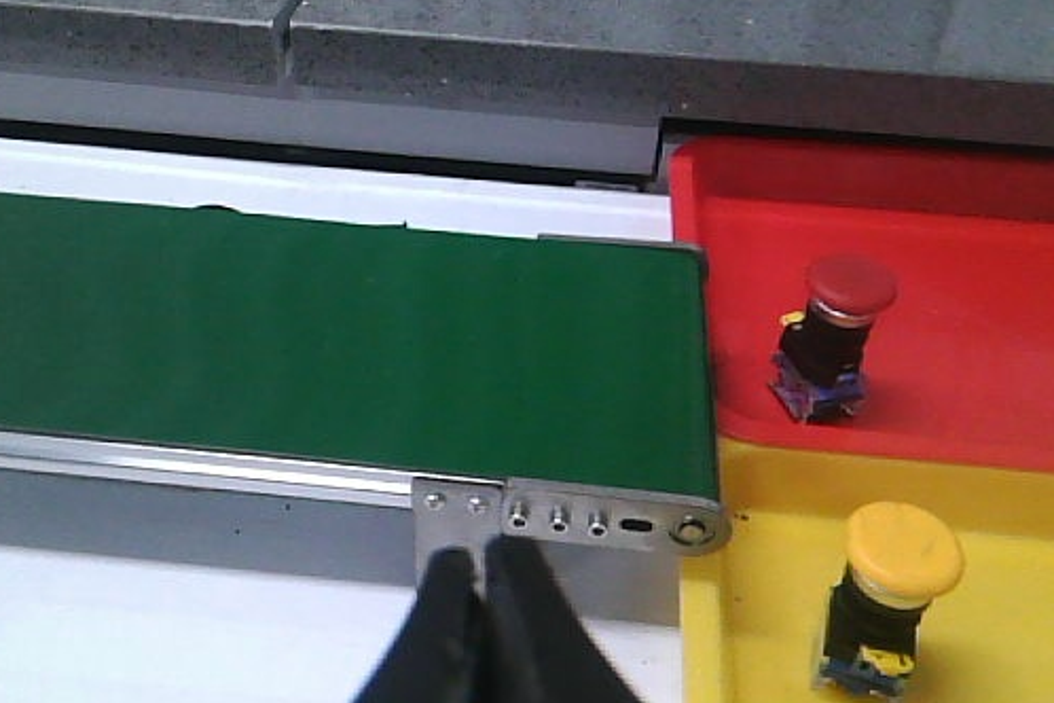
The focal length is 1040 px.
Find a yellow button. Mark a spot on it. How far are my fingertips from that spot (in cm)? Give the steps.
Where the fingertips would meet: pixel (500, 628), depth ≈ 11.7 cm
Yellow button: pixel (906, 555), depth ≈ 34.1 cm
Ahead = object depth − fingertip depth = 34.1 − 11.7 = 22.4 cm
Right of the fingertips ≈ 13.8 cm
Down from the fingertips ≈ 3.8 cm
Straight-line distance = √(ahead² + right² + down²) = √(22.4² + 13.8² + 3.8²) = 26.6 cm
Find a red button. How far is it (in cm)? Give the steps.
Position in the image: (849, 282)
Edge pixels: (809, 285), (896, 285)
Size in the image = 896 − 809 = 87 px
True size ≈ 3.6 cm
Depth = focal length × true size / size in the image = 1040 × 3.6 / 87 = 43.0 cm
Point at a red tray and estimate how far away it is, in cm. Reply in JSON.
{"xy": [1014, 350], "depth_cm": 52.8}
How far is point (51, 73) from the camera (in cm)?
63.6
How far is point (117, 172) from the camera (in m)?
0.65
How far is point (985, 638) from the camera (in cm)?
40.3
